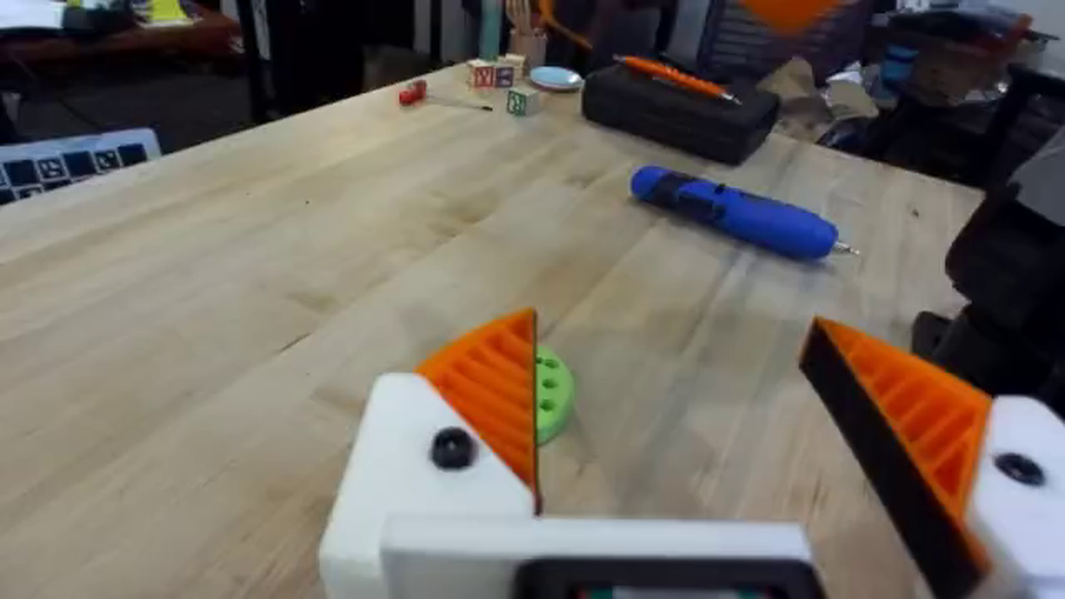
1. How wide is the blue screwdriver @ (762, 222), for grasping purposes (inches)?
1.6 in
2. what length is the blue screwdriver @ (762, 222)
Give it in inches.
9.5 in
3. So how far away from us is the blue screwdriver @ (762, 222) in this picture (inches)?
22.7 in
